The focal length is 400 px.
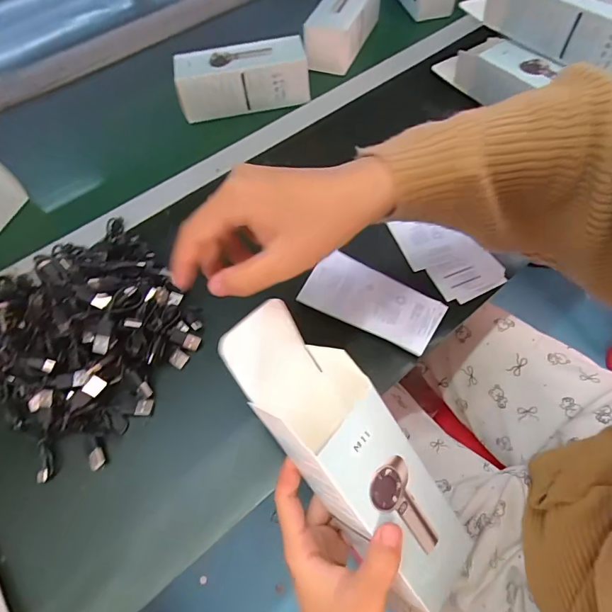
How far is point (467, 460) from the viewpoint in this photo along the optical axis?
457 mm

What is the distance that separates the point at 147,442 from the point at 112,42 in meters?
0.58

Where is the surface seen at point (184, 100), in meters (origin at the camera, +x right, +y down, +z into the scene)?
(-0.154, -0.261, 0.511)

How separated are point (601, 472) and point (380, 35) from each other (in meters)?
0.65

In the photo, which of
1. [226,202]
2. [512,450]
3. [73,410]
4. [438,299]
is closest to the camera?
[226,202]

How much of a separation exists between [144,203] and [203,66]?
19.3 cm

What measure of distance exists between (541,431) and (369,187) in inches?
15.49

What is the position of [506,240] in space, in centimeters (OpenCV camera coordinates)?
(15.6, -5.1, 31.2)

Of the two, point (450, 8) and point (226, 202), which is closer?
point (226, 202)

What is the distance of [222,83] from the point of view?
496 millimetres

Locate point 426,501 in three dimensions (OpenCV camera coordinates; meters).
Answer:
(0.083, 0.134, 0.275)

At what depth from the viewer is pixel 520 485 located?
395 mm

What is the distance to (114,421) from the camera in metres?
0.33

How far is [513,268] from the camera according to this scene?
0.39 meters

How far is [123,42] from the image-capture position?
593mm

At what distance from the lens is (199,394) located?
35.1cm

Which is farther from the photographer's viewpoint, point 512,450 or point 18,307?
point 512,450

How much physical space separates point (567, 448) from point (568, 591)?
4.73 inches

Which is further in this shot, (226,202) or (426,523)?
(426,523)

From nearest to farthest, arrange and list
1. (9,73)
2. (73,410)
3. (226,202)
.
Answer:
1. (226,202)
2. (73,410)
3. (9,73)

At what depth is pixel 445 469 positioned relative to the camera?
1.423ft

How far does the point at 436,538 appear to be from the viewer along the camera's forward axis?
0.908 feet

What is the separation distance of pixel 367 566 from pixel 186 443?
0.567 feet
